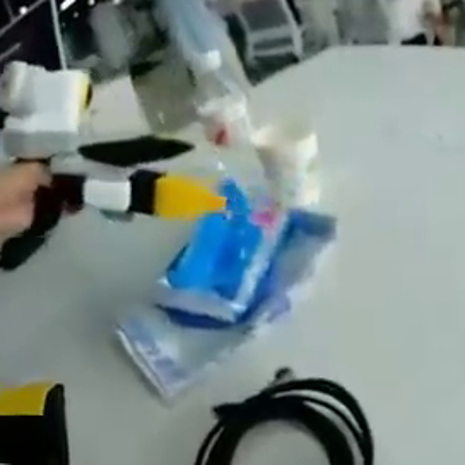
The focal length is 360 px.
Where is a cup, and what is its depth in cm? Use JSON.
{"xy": [288, 147], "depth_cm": 35.2}
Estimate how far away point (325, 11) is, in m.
2.615
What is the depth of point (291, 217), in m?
0.347
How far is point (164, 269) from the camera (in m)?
0.372
